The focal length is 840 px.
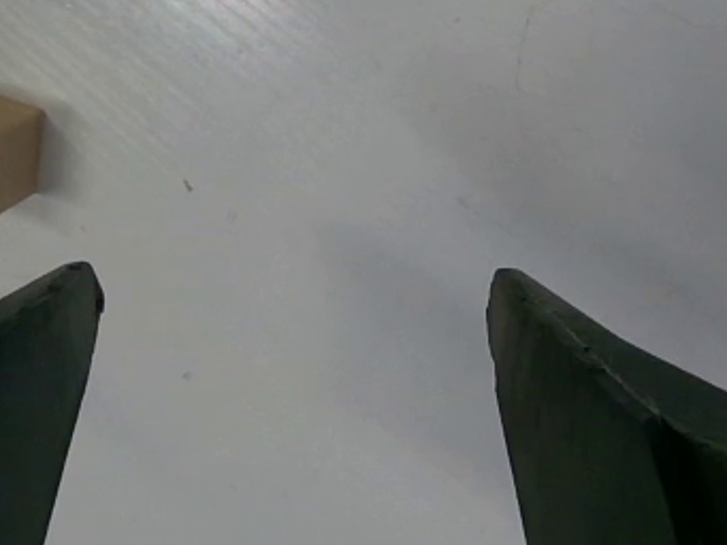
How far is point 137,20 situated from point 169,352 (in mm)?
110

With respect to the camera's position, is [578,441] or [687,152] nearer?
[578,441]

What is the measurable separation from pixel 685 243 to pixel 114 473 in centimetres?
21.1

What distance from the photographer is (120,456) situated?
1.004ft

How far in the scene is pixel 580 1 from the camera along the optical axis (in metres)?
0.21

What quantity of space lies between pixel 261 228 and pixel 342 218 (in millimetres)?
26

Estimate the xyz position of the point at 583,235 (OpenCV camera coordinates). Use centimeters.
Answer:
(6.0, -1.1, 23.2)

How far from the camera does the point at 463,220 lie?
0.781ft

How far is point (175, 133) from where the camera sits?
0.807 feet

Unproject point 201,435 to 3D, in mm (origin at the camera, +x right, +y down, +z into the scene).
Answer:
(-56, 55, 294)

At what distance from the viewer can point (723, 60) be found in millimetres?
205

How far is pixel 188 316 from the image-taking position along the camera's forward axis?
0.27 metres

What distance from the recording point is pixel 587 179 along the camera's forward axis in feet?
0.74

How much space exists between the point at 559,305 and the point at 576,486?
3.1 centimetres

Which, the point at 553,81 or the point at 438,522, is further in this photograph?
the point at 438,522

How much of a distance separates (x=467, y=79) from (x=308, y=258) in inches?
2.87

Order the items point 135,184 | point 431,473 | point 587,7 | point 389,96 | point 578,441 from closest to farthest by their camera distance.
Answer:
1. point 578,441
2. point 587,7
3. point 389,96
4. point 135,184
5. point 431,473

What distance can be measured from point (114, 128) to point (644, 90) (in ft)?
0.50

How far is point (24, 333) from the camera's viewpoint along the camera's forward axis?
4.52 inches

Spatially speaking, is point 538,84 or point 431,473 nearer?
point 538,84

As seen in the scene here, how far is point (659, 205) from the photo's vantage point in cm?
22.4

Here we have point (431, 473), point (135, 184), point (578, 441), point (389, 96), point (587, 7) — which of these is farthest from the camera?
point (431, 473)

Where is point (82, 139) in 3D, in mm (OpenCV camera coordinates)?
(-87, -41, 254)
